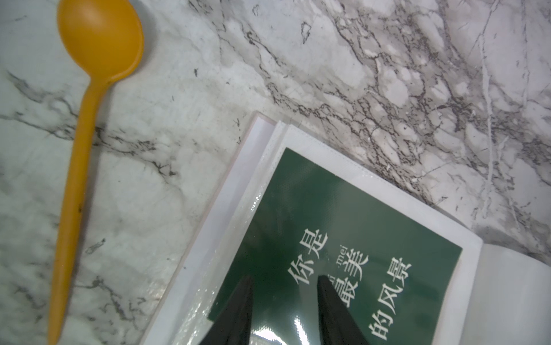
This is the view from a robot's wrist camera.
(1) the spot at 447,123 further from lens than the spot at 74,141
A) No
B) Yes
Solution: B)
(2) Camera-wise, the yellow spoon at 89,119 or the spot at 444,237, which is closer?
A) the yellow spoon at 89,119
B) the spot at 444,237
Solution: A)
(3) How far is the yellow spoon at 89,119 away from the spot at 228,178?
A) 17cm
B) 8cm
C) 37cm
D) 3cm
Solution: B)
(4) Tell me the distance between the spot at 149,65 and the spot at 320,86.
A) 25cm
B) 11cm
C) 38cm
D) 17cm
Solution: B)
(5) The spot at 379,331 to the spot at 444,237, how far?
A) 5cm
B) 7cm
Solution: B)
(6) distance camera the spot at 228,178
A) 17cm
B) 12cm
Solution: B)
